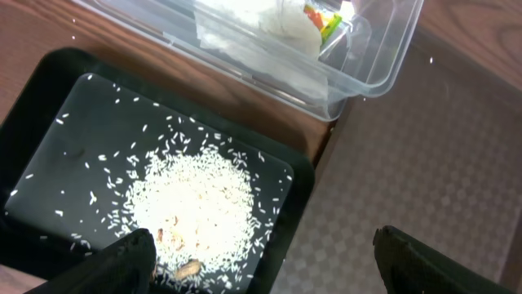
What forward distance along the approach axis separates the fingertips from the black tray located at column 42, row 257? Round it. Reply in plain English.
Still 10cm.
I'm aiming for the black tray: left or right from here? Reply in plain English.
My answer: left.
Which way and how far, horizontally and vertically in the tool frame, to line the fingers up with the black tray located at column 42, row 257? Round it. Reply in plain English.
It's 20cm to the left and 13cm down in the gripper's frame.
